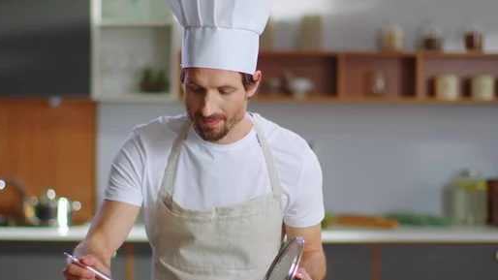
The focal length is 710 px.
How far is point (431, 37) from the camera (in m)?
3.883
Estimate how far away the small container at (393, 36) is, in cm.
387.5
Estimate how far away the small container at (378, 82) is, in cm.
396.3
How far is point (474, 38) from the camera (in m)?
3.867
